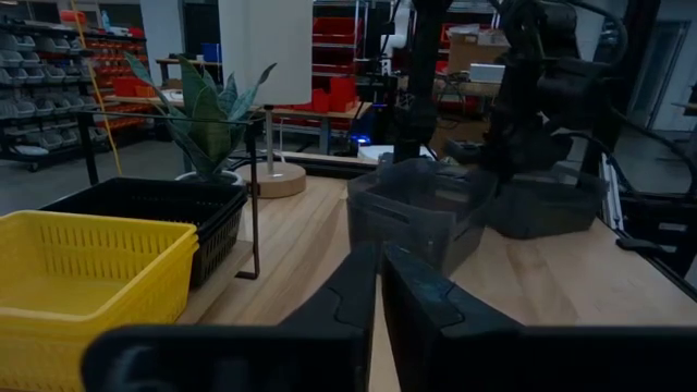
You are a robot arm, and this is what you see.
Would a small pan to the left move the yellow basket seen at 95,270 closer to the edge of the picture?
no

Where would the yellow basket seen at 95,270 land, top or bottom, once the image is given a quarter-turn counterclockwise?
bottom

